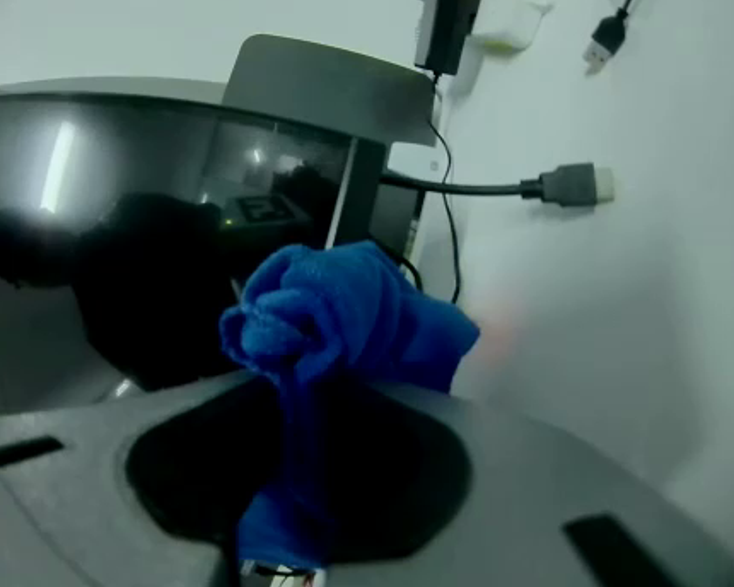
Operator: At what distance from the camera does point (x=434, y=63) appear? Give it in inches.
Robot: 7.0 in.
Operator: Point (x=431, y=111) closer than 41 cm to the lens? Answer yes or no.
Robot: Yes.
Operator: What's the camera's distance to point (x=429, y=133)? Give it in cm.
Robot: Maybe 26.1 cm.
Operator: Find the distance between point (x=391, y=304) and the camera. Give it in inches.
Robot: Approximately 4.3 in.
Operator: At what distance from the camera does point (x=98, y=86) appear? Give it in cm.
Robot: Maybe 21.2 cm.
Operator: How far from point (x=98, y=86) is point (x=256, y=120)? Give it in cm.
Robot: Roughly 54.1 cm in a straight line.
